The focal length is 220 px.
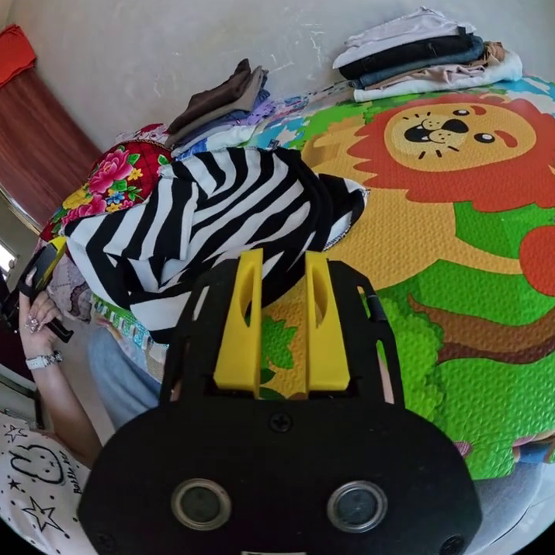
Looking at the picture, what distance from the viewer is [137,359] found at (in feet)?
1.595

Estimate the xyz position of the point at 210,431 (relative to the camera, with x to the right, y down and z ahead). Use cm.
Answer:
(-1.7, 3.9, 4.6)

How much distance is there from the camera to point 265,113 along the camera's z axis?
0.888 m

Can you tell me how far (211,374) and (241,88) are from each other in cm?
103.8

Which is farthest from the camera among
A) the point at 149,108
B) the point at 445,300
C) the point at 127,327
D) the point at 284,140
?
the point at 149,108

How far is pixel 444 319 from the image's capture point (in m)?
0.167

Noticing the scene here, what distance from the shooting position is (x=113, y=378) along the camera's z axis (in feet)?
1.659

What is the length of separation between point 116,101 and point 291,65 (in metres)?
1.325

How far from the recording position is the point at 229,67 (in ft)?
2.611

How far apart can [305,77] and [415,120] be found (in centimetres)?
80.3

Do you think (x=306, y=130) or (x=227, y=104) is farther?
(x=227, y=104)

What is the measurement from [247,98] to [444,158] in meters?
0.793

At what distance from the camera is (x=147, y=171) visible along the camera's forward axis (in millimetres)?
998

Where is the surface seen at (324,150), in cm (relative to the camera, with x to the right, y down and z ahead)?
(10.7, -28.8, 44.0)

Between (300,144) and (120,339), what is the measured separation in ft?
2.467

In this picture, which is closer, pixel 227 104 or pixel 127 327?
pixel 127 327

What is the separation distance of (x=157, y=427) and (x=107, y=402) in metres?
0.720

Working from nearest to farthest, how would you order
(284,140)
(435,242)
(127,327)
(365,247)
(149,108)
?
(435,242), (365,247), (127,327), (284,140), (149,108)

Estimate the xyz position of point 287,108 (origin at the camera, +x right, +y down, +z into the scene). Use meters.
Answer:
(0.048, -0.840, 0.892)

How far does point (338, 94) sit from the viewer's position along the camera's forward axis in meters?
0.686

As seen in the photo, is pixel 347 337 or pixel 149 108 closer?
pixel 347 337

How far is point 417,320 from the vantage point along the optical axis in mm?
182

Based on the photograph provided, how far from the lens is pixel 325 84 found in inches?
31.42
